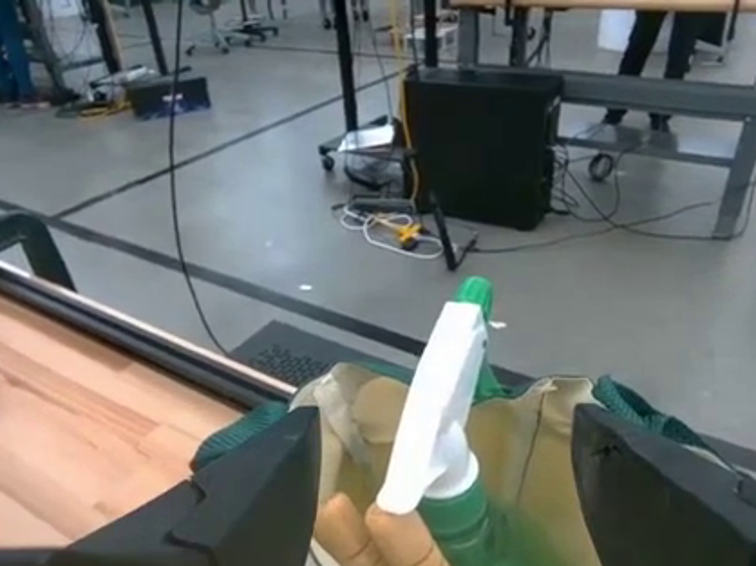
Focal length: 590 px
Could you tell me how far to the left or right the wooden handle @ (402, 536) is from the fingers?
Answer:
left 0.9 centimeters
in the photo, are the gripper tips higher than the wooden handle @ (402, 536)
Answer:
yes
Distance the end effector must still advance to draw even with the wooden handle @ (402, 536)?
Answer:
4.8 centimeters
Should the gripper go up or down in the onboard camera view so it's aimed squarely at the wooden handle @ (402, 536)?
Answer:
down
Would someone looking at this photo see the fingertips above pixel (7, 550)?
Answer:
yes
